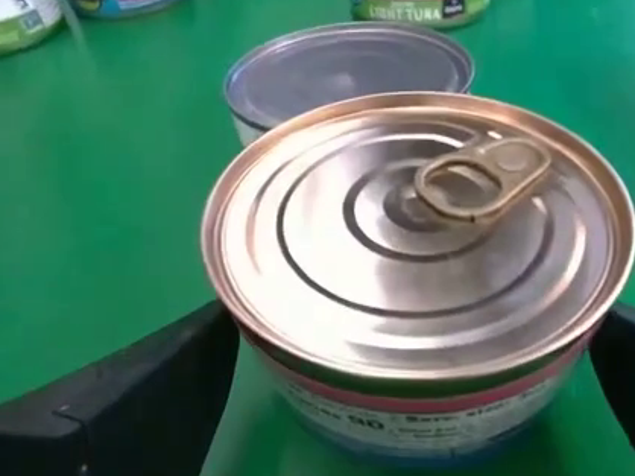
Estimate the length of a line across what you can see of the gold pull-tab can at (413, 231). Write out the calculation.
Physical span ≈ 7.9 cm
Edge pixels: (330, 105), (535, 414)
Span in the image = √((535 - 330)² + (414 - 105)²) = 371 px
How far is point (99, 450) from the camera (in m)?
0.061
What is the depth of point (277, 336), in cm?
7.8
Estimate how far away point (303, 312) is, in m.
0.082
